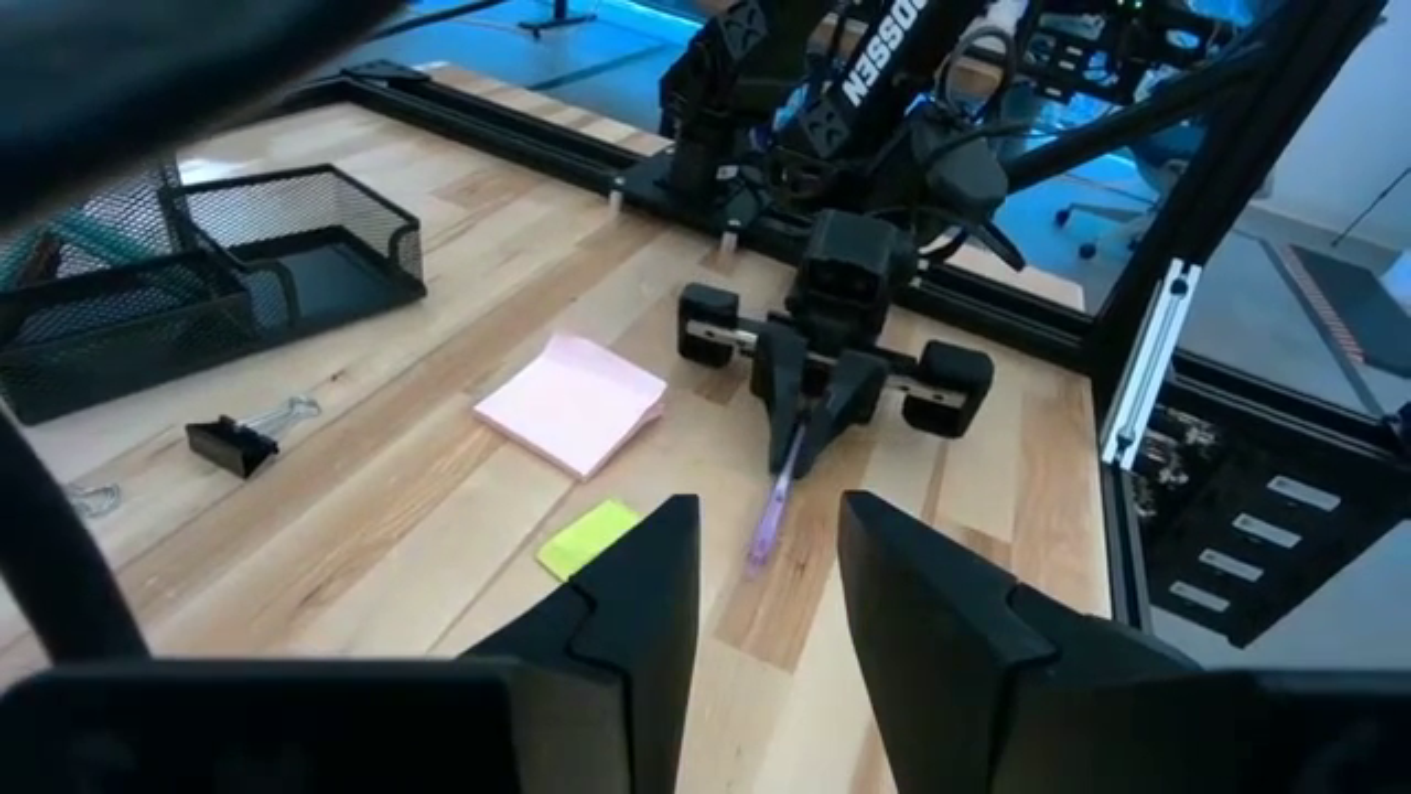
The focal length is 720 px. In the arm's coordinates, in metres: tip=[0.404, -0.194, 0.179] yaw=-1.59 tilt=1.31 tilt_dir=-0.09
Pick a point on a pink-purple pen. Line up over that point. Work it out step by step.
Pink-purple pen: at (766, 532)
Going straight down, the gripper lands: below the picture
Offset right in the picture ~ 0.062 m
Offset up in the picture ~ 0.171 m
Picture right, in the arm's axes = (cos(yaw), sin(yaw)) = (cos(-1.59), sin(-1.59)) = (-0.019, -1.000)
Picture up, in the arm's axes = (-sin(yaw), cos(yaw)) = (1.000, -0.019)
Move = offset right * picture right + offset up * picture up = 0.062 * (-0.019, -1.000) + 0.171 * (1.000, -0.019) = (0.170, -0.065) m
Target = tip + move = (0.404, -0.194) + (0.170, -0.065) = (0.574, -0.259) m
Length of the move = sqrt(0.170**2 + (-0.065)**2) = 0.182 m
Lined up before the move (within 0.02 m)? 0.182 >= 0.02, so no
